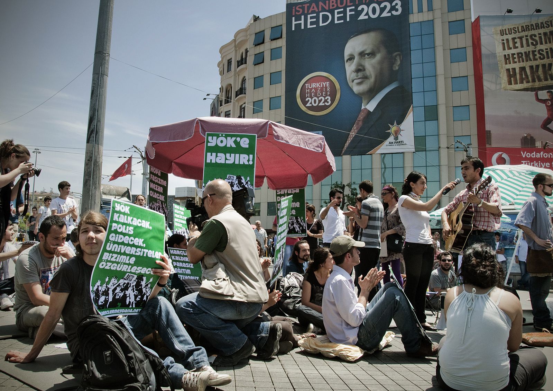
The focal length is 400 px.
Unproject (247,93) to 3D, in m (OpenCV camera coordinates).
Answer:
(-3.26, -11.42, 45.44)

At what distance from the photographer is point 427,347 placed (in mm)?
3982

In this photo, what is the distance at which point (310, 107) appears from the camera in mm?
40873

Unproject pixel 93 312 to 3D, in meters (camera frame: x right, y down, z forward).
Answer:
(-1.45, 0.92, 3.20)

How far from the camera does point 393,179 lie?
38.3m

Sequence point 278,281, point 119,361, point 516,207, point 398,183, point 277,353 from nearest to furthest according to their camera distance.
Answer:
point 119,361, point 277,353, point 278,281, point 516,207, point 398,183

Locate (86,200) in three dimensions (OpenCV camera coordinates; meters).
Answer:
(-2.90, 0.07, 6.18)

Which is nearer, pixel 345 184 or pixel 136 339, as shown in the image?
pixel 136 339

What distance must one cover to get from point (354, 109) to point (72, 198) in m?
33.4

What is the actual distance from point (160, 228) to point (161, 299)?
0.57 metres

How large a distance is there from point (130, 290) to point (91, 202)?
11.9 feet

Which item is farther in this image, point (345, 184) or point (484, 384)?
point (345, 184)

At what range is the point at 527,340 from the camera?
4300 mm

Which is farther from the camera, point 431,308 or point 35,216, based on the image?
point 35,216

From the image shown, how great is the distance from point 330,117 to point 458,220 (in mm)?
35899

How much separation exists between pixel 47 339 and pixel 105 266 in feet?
2.86

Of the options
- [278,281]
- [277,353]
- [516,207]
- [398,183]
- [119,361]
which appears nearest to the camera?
[119,361]

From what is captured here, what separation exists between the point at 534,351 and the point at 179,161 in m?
6.80

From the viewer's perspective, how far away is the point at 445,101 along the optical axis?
37.8 m

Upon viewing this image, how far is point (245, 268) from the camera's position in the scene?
11.4ft

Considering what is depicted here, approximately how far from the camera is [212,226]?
340 cm

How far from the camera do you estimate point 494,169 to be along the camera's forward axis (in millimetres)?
9482

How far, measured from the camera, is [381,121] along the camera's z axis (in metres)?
38.4
